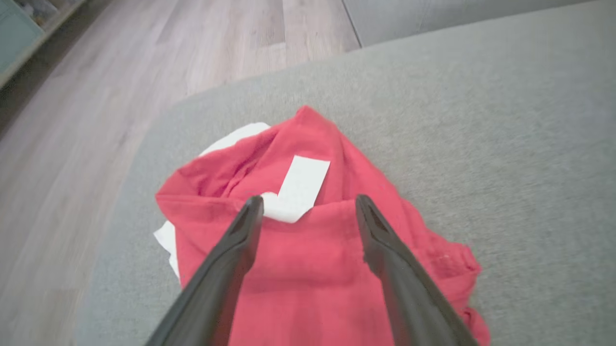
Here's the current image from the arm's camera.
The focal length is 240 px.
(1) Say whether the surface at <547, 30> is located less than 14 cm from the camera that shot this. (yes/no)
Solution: no
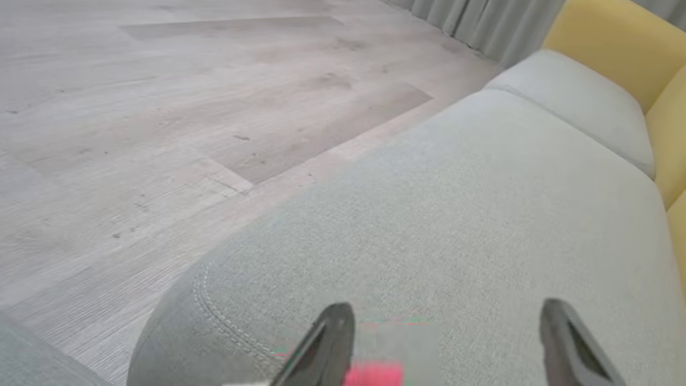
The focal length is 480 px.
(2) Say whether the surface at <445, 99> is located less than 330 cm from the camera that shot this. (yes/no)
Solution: yes
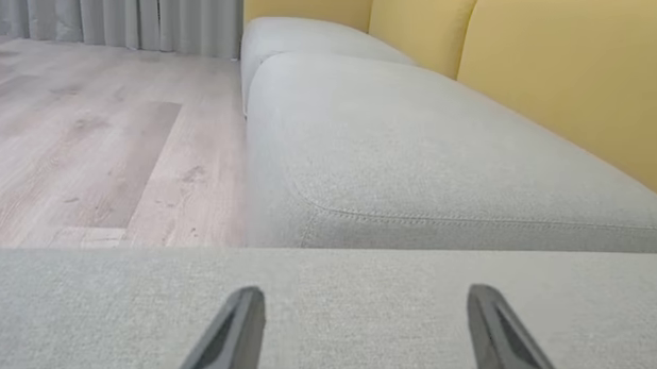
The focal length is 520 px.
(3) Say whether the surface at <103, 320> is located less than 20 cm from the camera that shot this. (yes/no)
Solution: no
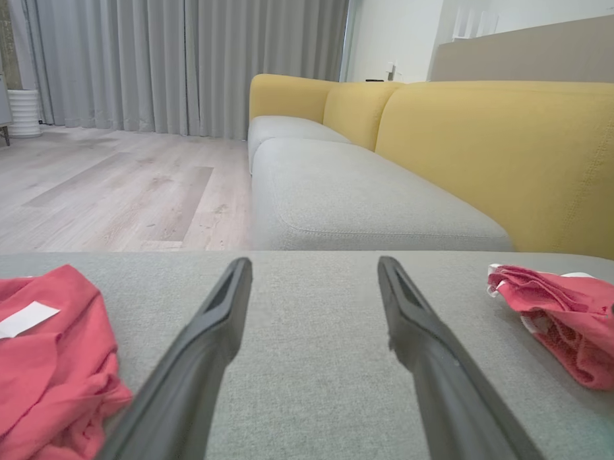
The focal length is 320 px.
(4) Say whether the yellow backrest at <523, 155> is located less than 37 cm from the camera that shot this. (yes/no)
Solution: no
